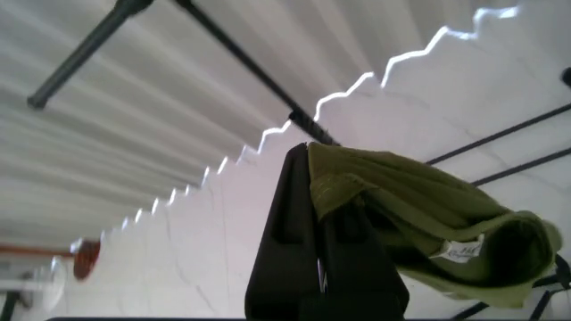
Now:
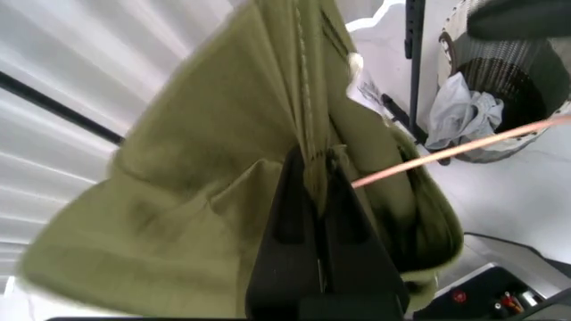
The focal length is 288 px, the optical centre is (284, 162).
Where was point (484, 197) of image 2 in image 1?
out of view
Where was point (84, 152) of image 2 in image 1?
[222, 104]
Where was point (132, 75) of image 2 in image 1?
[275, 33]
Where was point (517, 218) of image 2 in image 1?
out of view
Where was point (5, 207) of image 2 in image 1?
[161, 143]
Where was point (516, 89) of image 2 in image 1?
out of view
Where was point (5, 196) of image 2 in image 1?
[163, 134]
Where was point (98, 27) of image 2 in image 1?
out of view
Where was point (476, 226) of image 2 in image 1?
out of view
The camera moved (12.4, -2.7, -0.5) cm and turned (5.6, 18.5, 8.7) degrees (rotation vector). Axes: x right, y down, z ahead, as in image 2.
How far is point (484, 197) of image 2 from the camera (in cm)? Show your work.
Match in image 1: out of view, so can't triangulate
Estimated depth ~ 103.5 cm
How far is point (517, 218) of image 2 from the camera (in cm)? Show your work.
Match in image 1: out of view, so can't triangulate
Estimated depth ~ 97.3 cm
